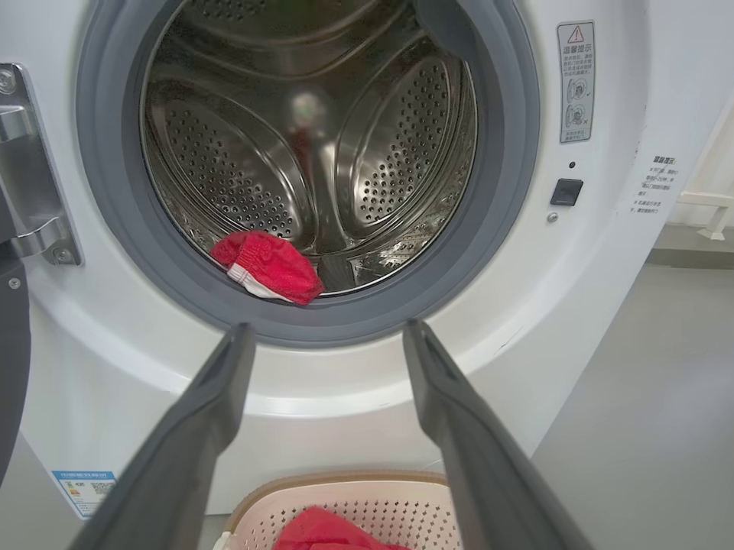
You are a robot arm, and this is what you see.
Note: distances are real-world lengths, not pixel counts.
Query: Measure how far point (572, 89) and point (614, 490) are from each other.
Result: 67.6 cm
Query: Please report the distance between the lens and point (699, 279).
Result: 144.4 cm
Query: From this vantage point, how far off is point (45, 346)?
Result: 29.3 cm
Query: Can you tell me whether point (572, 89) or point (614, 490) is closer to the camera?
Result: Point (572, 89)
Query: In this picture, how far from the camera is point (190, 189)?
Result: 60.4 cm
